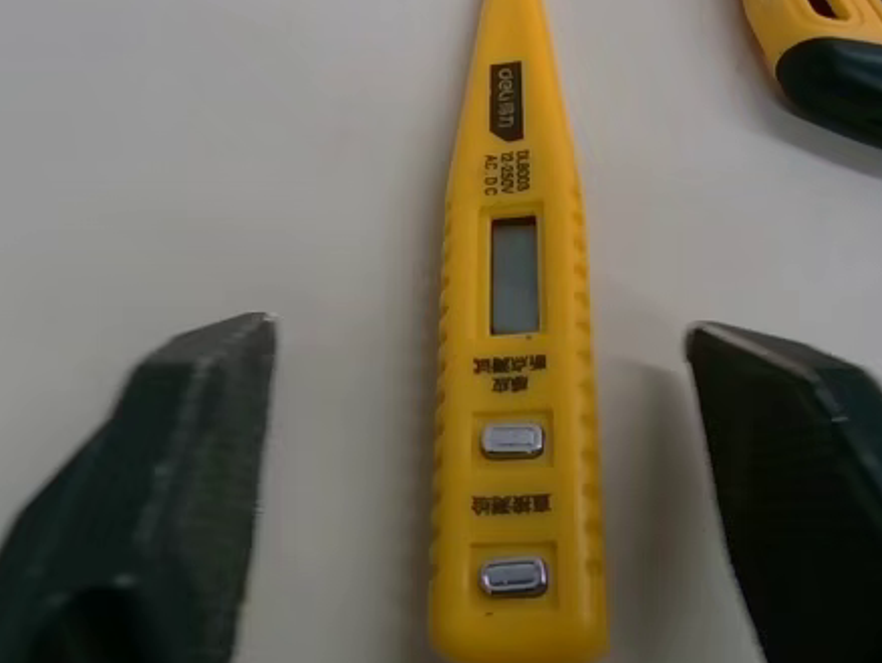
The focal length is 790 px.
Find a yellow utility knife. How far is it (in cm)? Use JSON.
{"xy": [518, 579], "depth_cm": 8.2}
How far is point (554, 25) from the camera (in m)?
0.130
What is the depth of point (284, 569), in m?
0.088
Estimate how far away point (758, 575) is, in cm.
8.0
